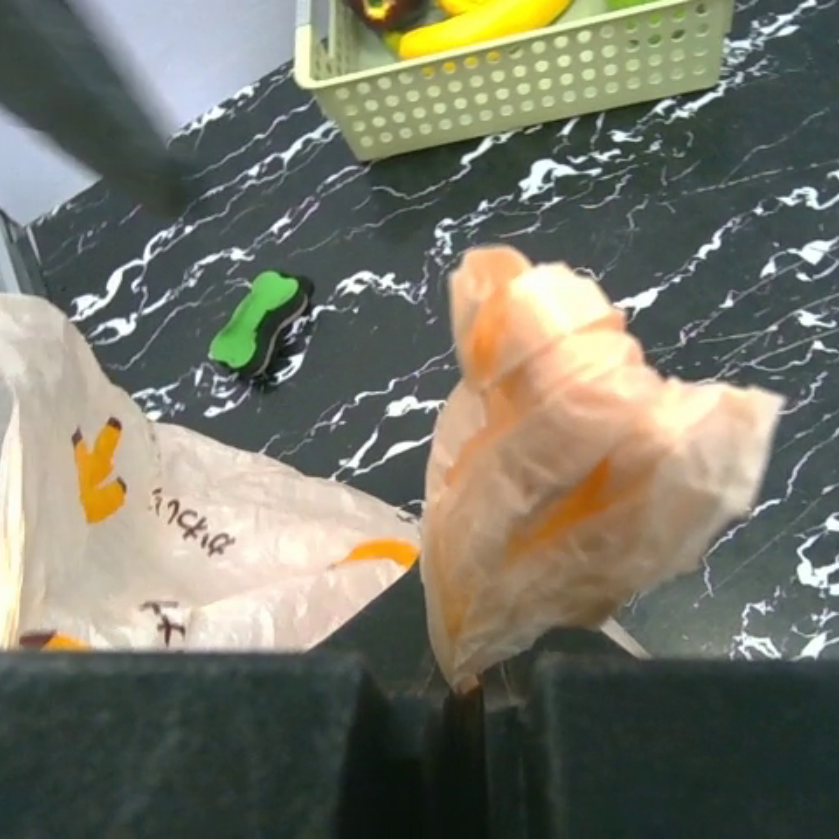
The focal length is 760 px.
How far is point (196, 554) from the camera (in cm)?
24.6
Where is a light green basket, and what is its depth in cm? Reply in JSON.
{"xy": [612, 60], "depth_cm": 50.1}
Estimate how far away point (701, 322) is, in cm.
45.9
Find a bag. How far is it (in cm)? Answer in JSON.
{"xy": [4, 516], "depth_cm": 18.5}
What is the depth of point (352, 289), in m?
0.53
